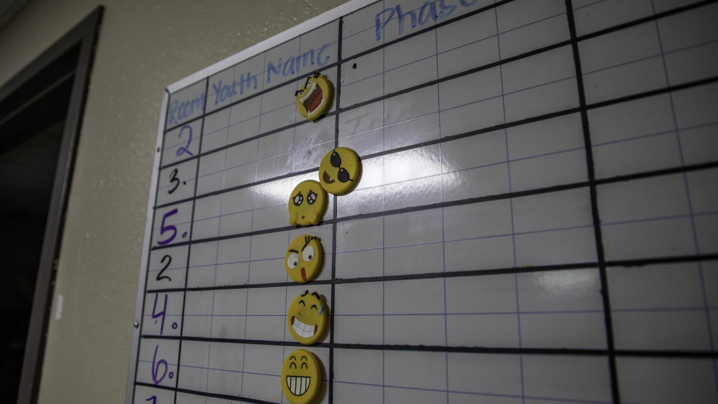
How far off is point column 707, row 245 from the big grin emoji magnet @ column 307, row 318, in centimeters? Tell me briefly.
approx 19.2 cm
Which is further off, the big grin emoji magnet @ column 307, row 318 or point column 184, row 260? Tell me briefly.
point column 184, row 260
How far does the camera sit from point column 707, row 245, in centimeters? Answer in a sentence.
I'd say 19.6 cm.
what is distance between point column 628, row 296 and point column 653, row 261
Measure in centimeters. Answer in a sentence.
The distance is about 1.8 cm.
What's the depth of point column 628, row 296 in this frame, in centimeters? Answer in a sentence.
That's 20.5 cm.
